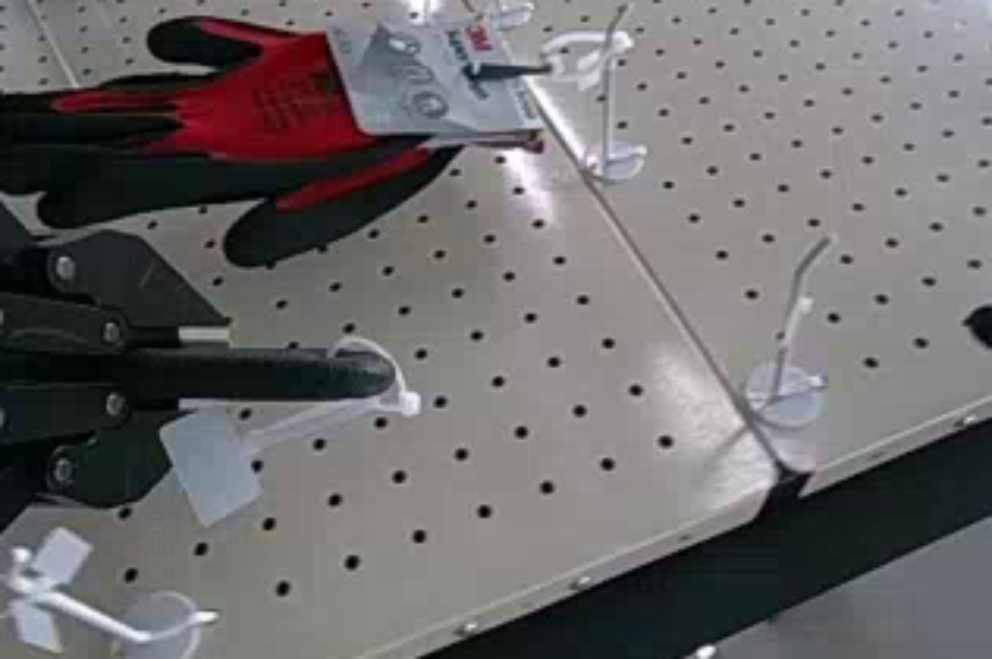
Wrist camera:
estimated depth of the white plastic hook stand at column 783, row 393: 312 mm
